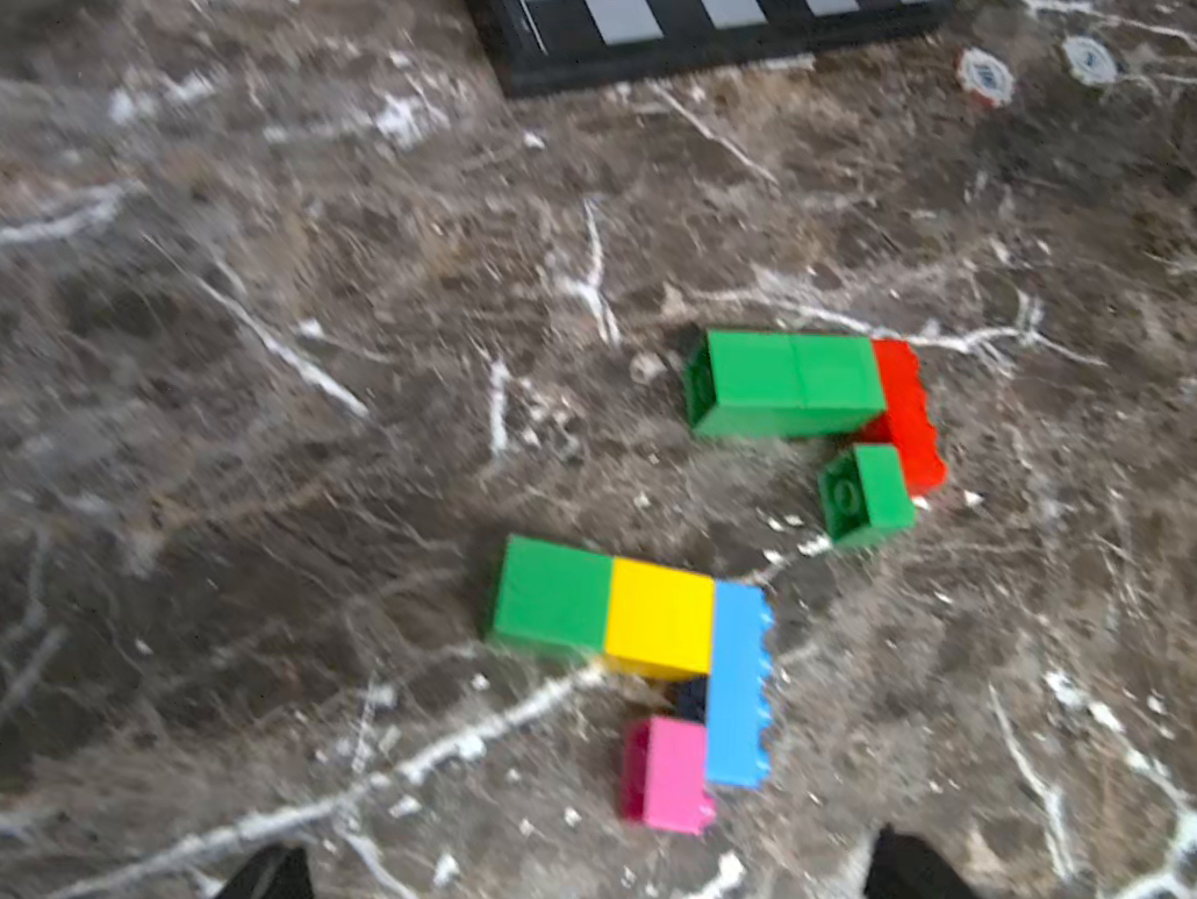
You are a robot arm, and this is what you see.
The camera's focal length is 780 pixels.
1. Swiping on a touchscreen showing this image from the blue brick at 742,611 straight over to the green brick at 556,582, would the swipe go right or left?
Left
2. Reading the picture upward from its lower edge, which comes last, the green brick at 556,582 or the pink brick at 664,756?
The green brick
3. Which side edge of the image is the blue brick at 742,611 not nearer to than the green brick at 556,582, left or right?
Left
